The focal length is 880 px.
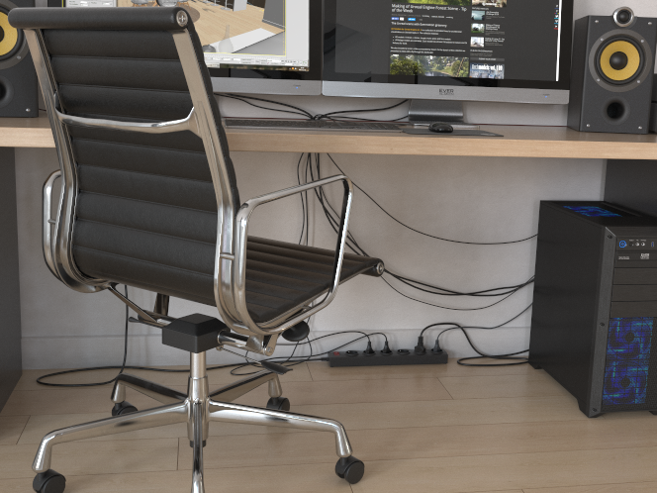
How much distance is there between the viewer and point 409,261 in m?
2.74

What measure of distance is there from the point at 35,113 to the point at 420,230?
1.16 m

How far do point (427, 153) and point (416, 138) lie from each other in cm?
5

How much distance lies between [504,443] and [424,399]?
0.33 meters

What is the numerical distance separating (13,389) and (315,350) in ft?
2.86

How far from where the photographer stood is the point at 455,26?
2.46 m

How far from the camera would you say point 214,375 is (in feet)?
8.56

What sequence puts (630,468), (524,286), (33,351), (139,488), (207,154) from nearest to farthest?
(207,154) < (139,488) < (630,468) < (33,351) < (524,286)

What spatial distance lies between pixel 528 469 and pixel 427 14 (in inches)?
49.7

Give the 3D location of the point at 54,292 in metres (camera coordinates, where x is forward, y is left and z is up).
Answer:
(2.61, 0.80, -0.13)

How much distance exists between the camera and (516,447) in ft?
7.05

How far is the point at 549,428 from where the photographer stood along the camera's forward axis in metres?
2.27

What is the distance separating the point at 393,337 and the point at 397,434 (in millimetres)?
586

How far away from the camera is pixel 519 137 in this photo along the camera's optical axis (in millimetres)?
2186

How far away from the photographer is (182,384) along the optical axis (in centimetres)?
253

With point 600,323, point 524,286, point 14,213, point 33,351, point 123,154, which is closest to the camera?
point 123,154

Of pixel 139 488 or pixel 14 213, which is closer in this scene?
pixel 139 488

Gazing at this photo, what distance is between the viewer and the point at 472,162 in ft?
8.89

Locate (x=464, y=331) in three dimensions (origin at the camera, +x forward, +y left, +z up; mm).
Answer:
(2791, -436, -271)

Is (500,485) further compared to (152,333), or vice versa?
(152,333)

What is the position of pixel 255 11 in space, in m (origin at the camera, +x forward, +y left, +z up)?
(2.39, 0.20, 0.64)

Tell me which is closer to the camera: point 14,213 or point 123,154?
point 123,154

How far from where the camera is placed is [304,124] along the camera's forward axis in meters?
2.21
